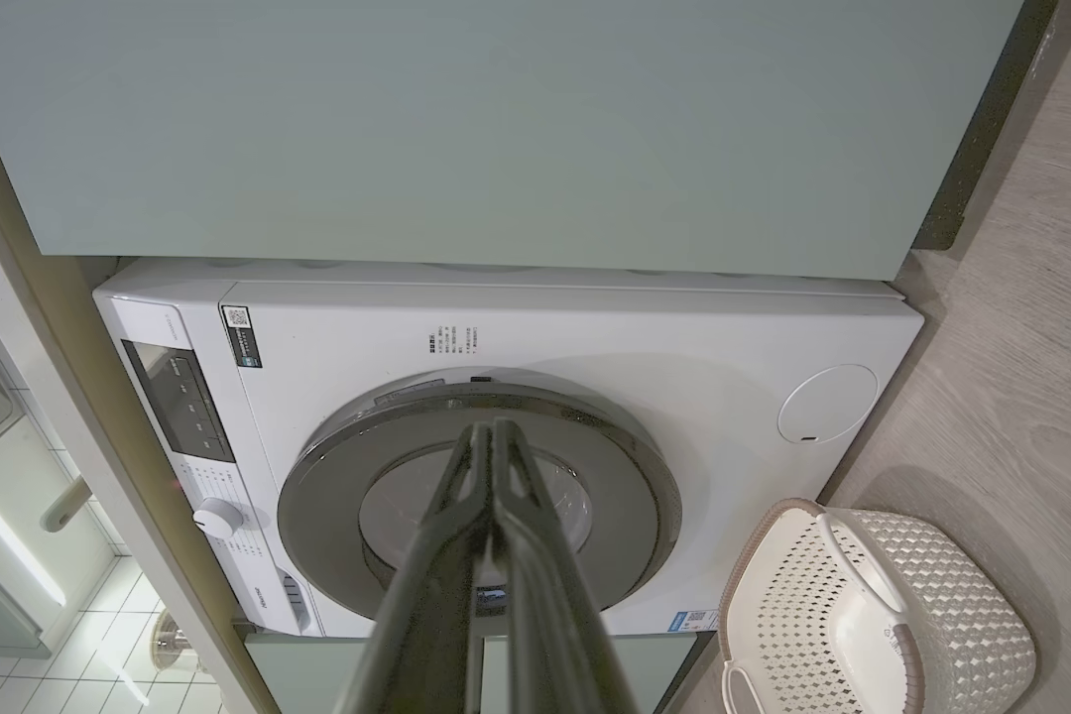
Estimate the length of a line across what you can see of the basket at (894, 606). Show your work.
Real size ≈ 29.9 cm
Opposite edges: (721, 606), (1011, 606)
Apparent size = 1011 − 721 = 290 px
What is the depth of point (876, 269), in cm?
45.0
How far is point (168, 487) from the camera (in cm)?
60.8
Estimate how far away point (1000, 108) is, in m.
0.398
